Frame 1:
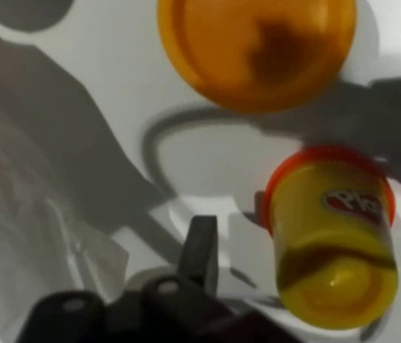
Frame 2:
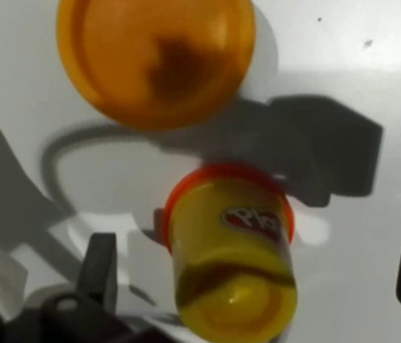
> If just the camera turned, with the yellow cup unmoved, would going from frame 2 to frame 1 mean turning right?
no
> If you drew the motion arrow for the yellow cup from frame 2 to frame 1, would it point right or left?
right
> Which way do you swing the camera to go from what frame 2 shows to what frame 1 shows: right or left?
left
